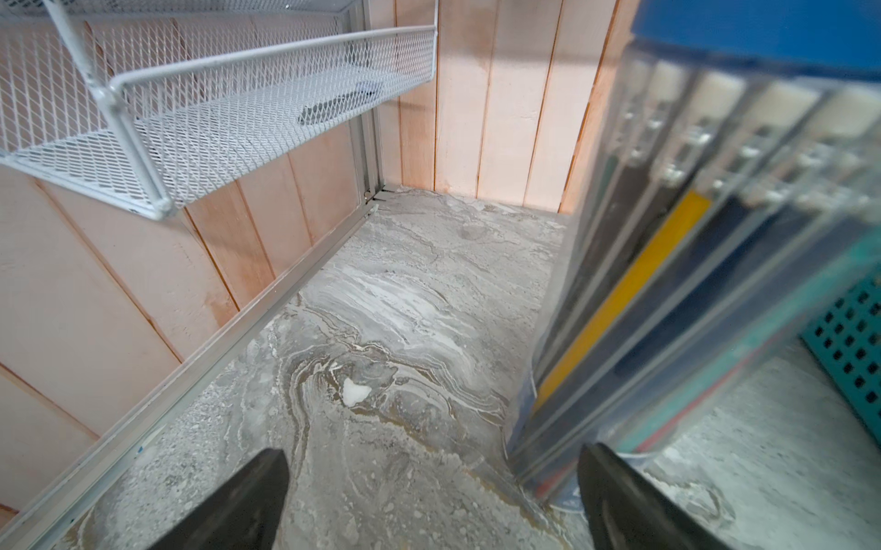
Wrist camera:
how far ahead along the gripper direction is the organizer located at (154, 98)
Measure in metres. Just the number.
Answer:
0.065
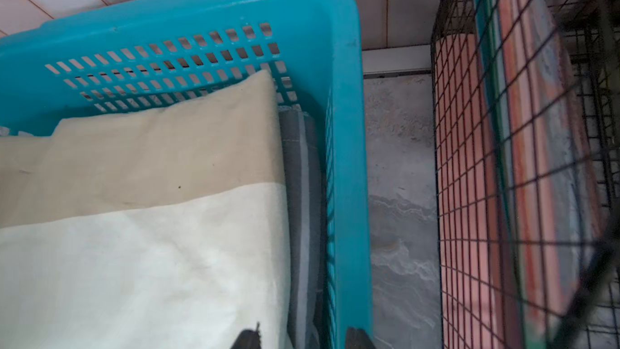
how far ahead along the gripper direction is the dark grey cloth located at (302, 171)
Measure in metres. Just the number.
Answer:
0.101
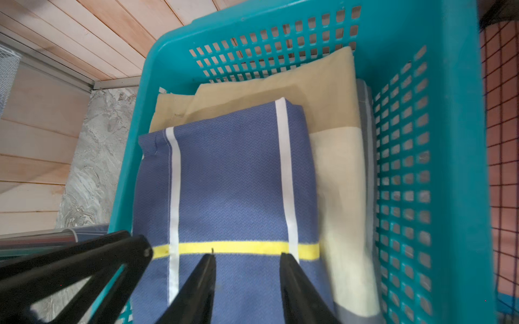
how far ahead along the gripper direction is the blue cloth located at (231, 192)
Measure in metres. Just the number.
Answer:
0.054
